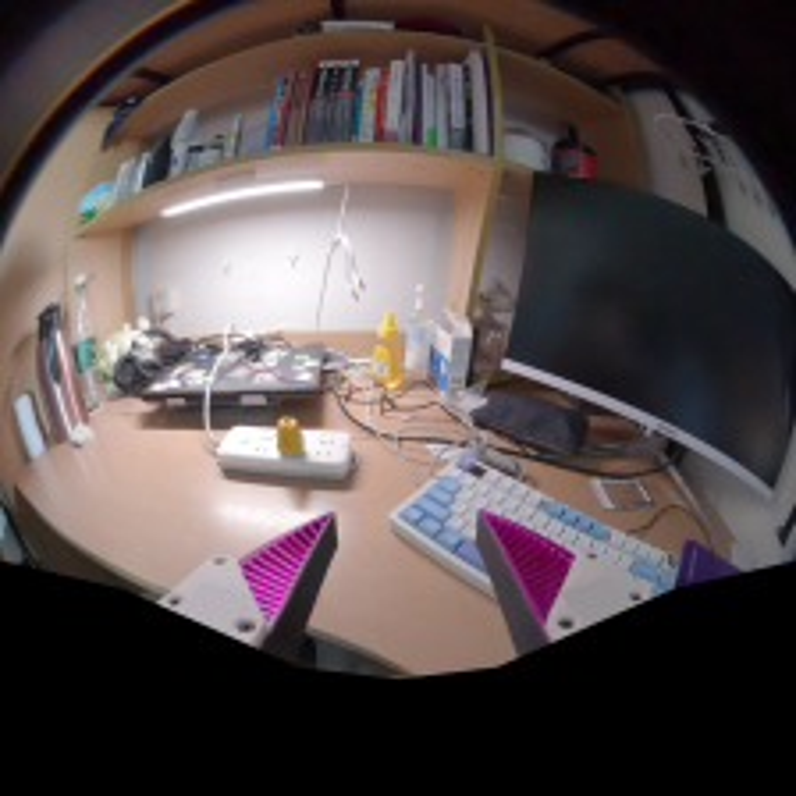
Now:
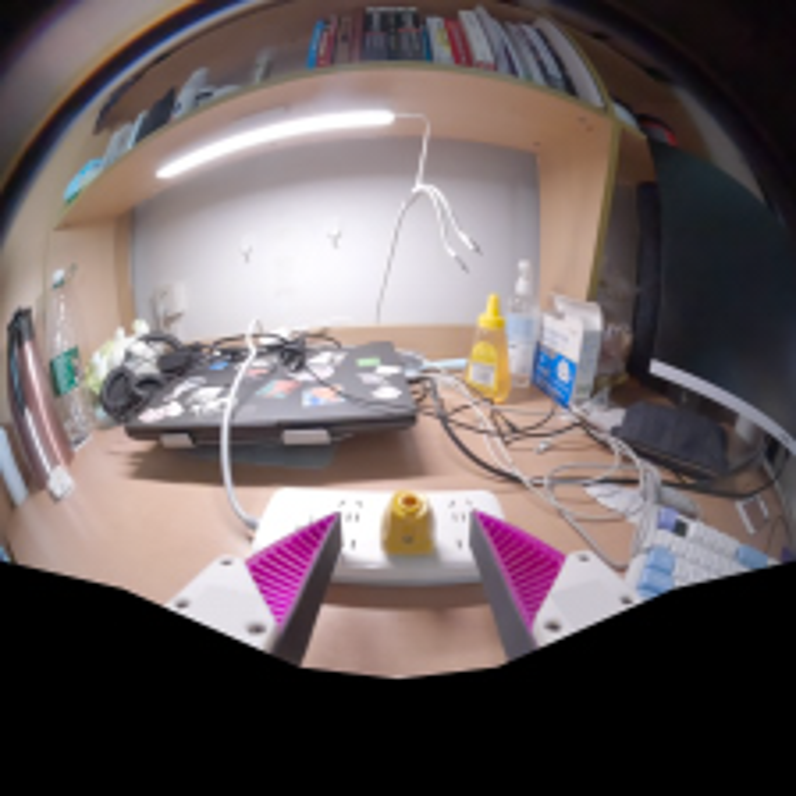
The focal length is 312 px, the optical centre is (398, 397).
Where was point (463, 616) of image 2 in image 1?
[316, 494]
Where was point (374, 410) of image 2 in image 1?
[294, 386]
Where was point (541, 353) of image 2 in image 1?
[433, 354]
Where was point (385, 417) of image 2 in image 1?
[299, 390]
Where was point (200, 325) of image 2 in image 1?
[189, 322]
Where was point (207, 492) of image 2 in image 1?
[193, 433]
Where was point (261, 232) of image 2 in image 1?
[237, 252]
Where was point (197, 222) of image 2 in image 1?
[188, 239]
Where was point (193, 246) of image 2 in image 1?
[185, 259]
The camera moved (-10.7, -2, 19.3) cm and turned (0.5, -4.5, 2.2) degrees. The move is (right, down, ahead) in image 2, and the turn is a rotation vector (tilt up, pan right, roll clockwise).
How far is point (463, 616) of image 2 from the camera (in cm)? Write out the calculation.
In image 1: (316, 494)
Lens distortion: too large to triangulate
Depth ≈ 16.0 cm
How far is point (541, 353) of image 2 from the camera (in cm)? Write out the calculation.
In image 1: (433, 354)
Lens distortion: too large to triangulate
Depth ≈ 46.5 cm
